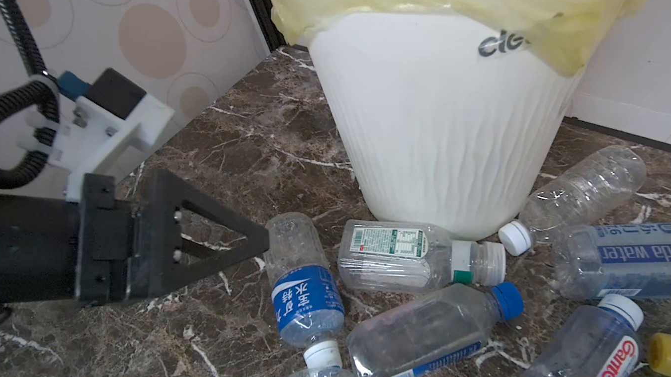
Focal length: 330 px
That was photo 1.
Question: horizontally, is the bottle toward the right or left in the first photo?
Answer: right

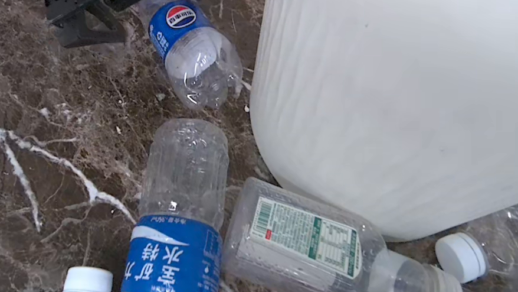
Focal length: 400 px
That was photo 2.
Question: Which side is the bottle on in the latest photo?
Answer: left

